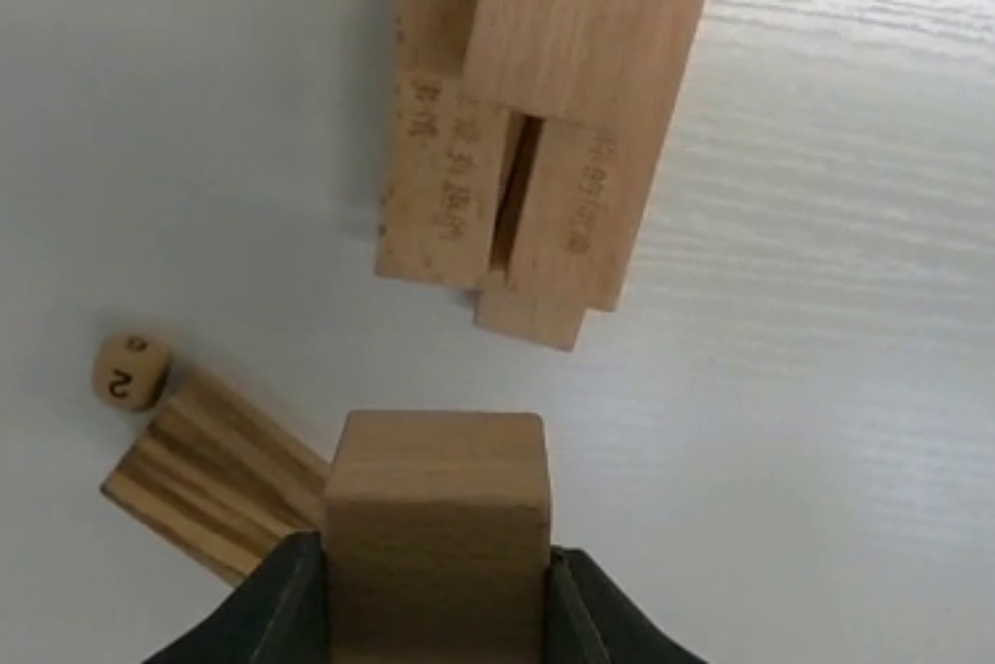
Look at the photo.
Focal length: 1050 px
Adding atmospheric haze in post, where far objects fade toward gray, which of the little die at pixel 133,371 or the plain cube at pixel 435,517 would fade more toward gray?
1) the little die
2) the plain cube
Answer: 1
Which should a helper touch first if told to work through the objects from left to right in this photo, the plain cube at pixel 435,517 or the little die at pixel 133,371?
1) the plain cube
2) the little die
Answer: 2
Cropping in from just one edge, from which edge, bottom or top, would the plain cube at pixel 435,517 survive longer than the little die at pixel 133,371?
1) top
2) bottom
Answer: 1
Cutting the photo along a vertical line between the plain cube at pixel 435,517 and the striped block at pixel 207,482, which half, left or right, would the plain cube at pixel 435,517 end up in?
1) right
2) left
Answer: 1
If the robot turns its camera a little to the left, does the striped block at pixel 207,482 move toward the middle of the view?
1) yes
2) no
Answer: 1
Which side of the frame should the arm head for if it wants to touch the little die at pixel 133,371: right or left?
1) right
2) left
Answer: 2
